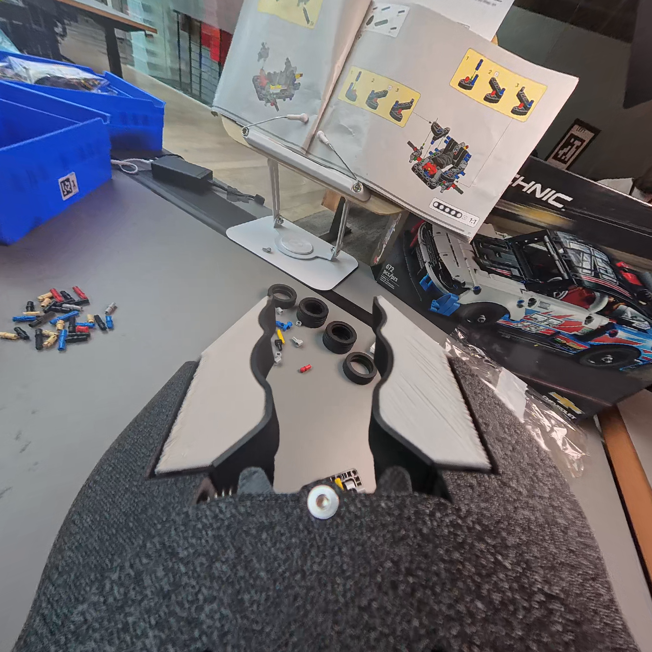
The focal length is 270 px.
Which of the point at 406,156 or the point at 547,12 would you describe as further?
the point at 547,12

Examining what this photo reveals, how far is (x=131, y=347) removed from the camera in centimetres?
28.5

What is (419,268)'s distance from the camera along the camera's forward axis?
466 mm

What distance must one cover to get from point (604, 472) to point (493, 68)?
1.681 feet

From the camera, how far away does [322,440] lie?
27.3cm

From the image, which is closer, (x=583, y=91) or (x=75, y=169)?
(x=75, y=169)

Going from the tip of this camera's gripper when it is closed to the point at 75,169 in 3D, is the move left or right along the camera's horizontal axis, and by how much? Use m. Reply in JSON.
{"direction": "left", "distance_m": 0.373}

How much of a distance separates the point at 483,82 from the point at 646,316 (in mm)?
328

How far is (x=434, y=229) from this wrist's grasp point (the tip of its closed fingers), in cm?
35.0

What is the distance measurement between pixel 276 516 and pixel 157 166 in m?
0.71

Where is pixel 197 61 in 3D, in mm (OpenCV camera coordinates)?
(-1985, -4089, 4225)

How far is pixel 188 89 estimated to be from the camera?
4.50m

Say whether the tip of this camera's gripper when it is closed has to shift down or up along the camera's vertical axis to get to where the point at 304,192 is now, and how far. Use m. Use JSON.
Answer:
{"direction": "up", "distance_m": 1.352}

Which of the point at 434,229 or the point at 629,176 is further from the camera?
the point at 629,176

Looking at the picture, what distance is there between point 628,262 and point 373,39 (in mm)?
397

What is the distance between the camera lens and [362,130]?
1.154 feet

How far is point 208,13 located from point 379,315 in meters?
5.82

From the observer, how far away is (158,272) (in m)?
0.37

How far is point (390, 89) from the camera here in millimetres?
336

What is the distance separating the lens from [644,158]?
2224mm

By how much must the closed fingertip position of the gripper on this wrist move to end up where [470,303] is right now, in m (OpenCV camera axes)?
(0.228, -0.022, 0.280)

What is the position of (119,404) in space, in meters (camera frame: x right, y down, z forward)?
(-0.183, 0.069, 0.243)

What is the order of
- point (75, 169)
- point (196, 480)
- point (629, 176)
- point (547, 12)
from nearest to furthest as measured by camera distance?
point (196, 480) → point (75, 169) → point (629, 176) → point (547, 12)

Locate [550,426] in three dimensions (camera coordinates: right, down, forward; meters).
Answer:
(0.292, 0.130, 0.356)

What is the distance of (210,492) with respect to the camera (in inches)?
2.36

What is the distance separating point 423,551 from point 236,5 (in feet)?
18.20

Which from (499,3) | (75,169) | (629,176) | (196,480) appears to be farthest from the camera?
(629,176)
